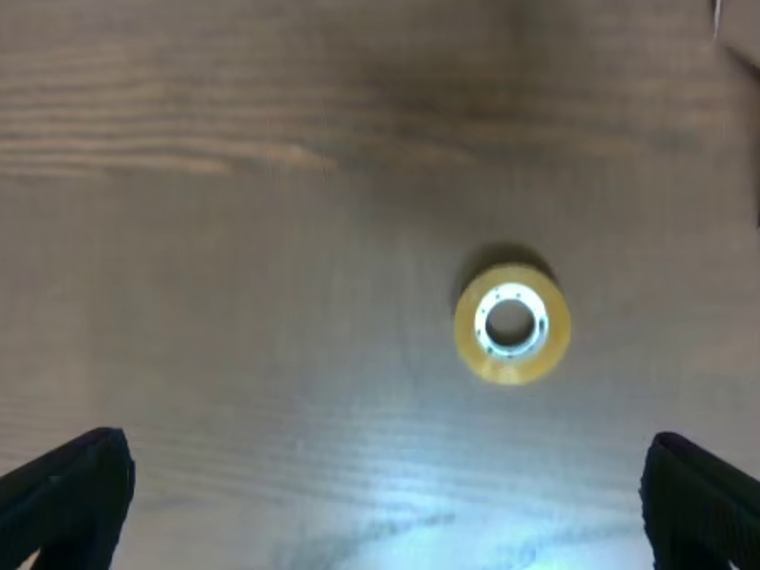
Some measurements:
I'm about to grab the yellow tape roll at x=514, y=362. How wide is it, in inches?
2.1 in
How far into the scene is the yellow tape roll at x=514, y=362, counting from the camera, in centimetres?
25.9 cm
